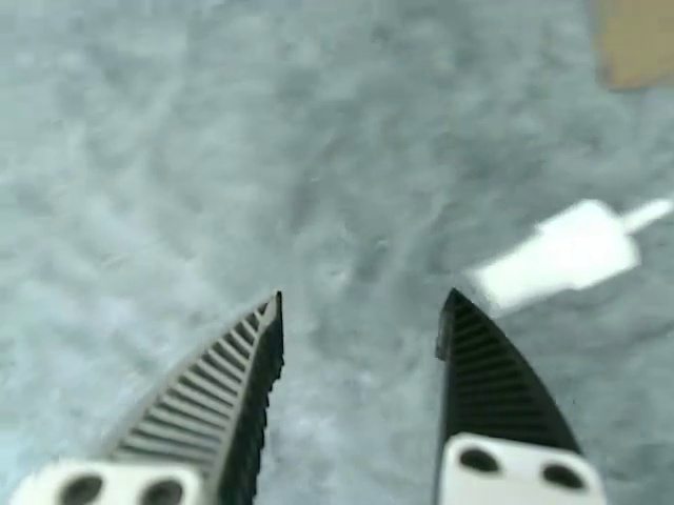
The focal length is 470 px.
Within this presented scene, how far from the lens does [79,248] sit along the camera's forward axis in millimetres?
156

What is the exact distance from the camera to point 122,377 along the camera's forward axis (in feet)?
0.53

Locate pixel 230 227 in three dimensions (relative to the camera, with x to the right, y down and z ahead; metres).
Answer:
(-0.034, -0.009, 0.151)

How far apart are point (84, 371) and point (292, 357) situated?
0.234 feet

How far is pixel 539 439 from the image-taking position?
83 mm

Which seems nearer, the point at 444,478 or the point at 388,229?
the point at 444,478

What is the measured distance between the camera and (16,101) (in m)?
0.15

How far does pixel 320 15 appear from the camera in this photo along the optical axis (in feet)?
0.46

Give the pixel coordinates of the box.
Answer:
(637, 36)

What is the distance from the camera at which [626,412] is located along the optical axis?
149mm

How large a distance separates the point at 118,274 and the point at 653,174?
0.551 feet

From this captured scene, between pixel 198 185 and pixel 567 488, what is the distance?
0.12m

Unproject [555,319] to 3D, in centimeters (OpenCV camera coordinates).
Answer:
(6.8, 1.9, 14.7)

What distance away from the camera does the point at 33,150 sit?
15.3 cm

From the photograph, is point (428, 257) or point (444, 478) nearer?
point (444, 478)

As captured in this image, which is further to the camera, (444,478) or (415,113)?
(415,113)

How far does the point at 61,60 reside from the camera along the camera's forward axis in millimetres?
148

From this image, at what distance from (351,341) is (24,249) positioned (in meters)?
0.11
